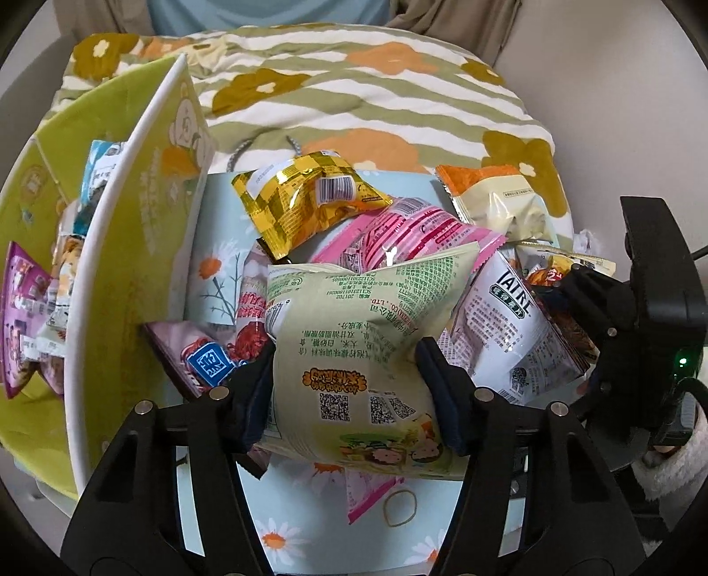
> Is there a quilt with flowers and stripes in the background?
Yes, a flowered and striped quilt lies in the background.
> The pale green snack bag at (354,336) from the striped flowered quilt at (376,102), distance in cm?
Approx. 65.7 cm
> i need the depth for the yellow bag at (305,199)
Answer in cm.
Approx. 19.3 cm
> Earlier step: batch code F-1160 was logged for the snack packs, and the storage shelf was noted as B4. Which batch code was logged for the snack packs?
F-1160
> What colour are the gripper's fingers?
The gripper's fingers are black.
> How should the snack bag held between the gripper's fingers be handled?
Grip it gently to avoid crushing the contents.
